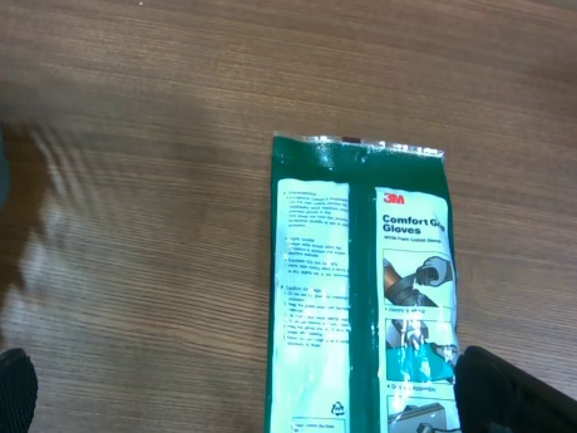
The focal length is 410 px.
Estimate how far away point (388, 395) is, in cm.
25.1
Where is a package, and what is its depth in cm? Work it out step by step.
Pixel: (363, 311)
Edge pixels: (272, 293), (455, 293)
Apparent size = 455 - 272 = 183 px
Physical size ≈ 12.4 cm
Distance from the camera = focal length × physical size / apparent size = 410 × 12.4 / 183 = 27.8 cm
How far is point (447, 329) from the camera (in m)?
0.264
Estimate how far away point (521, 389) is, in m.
0.070
